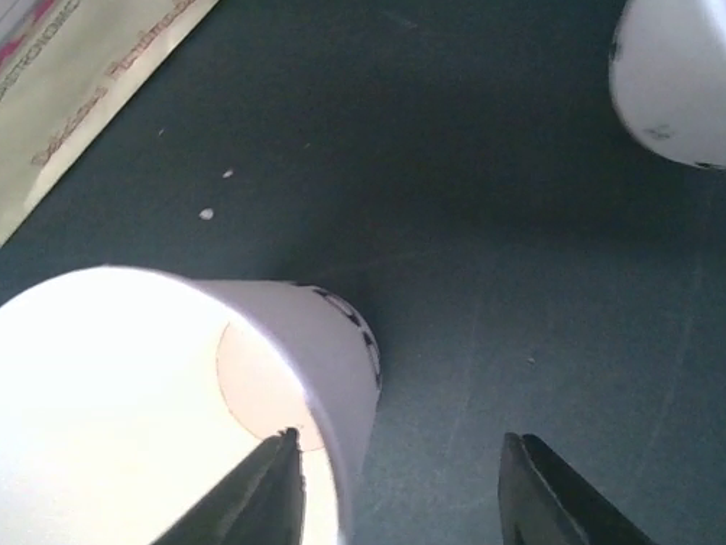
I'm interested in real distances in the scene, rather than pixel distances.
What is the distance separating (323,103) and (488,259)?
82 mm

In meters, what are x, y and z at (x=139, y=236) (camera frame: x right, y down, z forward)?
(-0.087, -0.014, 0.224)

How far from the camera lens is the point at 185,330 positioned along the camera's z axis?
18.5 centimetres

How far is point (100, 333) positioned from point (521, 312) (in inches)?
5.22

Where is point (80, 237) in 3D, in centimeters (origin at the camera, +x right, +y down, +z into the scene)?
(-11.3, -1.4, 22.9)

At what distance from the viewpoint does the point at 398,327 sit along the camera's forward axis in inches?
8.12

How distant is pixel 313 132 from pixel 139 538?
13.9cm

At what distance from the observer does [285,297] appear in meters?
0.146

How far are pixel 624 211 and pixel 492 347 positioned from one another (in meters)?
0.065

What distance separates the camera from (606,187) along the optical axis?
18.8 centimetres

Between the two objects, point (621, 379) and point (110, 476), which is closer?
point (110, 476)

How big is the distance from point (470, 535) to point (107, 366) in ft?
0.461

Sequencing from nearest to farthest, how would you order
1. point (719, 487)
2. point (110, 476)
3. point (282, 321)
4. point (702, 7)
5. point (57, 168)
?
point (702, 7) → point (282, 321) → point (110, 476) → point (719, 487) → point (57, 168)

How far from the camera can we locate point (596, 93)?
0.187 m

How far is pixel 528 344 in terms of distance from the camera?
19.7cm

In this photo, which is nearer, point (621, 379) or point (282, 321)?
point (282, 321)

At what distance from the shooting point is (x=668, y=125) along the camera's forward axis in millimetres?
141

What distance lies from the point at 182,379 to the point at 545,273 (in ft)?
0.421

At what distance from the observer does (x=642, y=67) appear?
13.4cm

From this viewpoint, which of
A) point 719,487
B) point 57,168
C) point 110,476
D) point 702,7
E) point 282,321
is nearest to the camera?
point 702,7

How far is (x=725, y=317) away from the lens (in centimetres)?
18.4

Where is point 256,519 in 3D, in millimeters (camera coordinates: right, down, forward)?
(-13, 29, 68)

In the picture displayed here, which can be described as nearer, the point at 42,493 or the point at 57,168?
the point at 42,493
